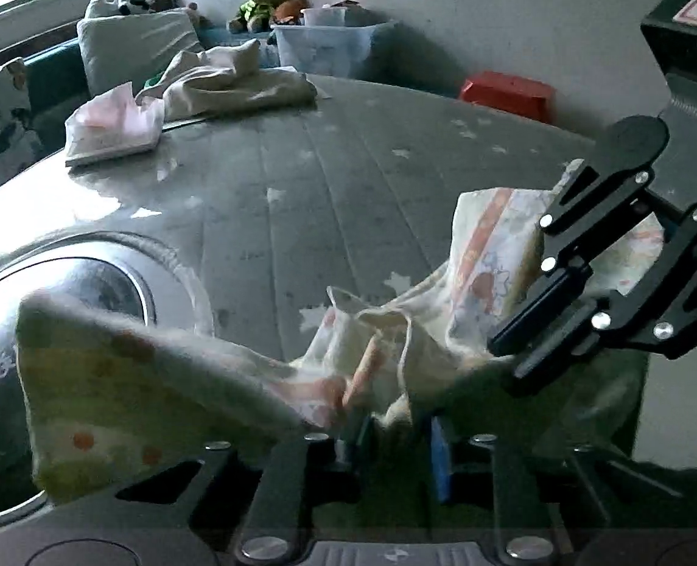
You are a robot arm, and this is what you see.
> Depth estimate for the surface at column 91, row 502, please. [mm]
64 mm.
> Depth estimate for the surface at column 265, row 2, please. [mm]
1799 mm.
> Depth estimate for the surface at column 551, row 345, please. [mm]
175 mm.
